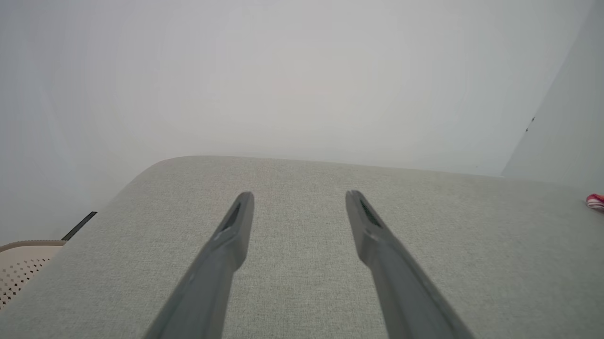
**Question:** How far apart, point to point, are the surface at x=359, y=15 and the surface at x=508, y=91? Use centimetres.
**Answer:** roughly 49.5 centimetres

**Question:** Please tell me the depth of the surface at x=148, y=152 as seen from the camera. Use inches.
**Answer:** roughly 26.1 inches

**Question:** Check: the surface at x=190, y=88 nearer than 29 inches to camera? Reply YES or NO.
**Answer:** YES

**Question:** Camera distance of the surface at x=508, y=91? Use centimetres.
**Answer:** roughly 64.4 centimetres

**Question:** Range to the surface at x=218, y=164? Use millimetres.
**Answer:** roughly 472 millimetres

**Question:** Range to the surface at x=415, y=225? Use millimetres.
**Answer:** roughly 327 millimetres

